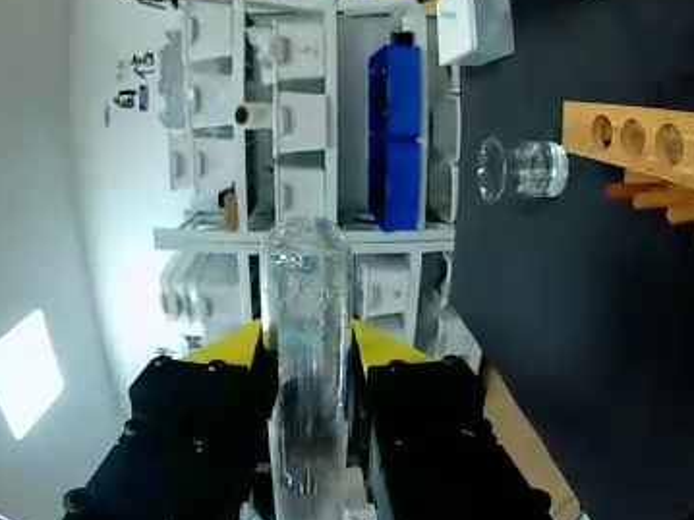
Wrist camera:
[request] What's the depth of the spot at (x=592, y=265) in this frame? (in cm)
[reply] around 34.1 cm
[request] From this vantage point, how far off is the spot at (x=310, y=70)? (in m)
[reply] around 1.639 m
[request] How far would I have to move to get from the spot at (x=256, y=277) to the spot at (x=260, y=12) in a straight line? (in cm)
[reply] around 145.6 cm
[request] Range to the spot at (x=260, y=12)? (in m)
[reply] around 1.818 m
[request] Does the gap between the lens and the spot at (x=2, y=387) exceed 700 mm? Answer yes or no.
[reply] yes
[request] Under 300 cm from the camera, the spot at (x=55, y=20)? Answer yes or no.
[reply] yes
